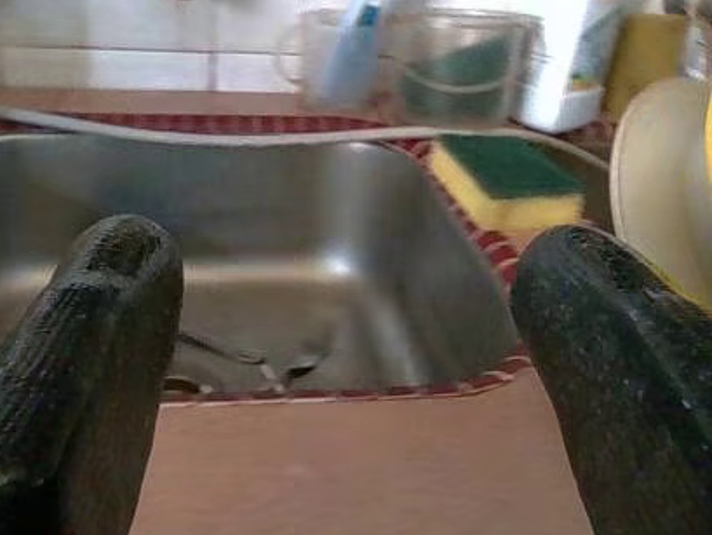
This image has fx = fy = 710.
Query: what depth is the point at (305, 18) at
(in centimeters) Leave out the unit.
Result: 58.0
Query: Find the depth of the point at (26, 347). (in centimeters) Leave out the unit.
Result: 6.6
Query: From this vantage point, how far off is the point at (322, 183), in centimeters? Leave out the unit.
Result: 59.0
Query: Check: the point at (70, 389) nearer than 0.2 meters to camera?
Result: Yes
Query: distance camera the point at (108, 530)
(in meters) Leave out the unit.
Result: 0.073
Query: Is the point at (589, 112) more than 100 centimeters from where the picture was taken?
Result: No
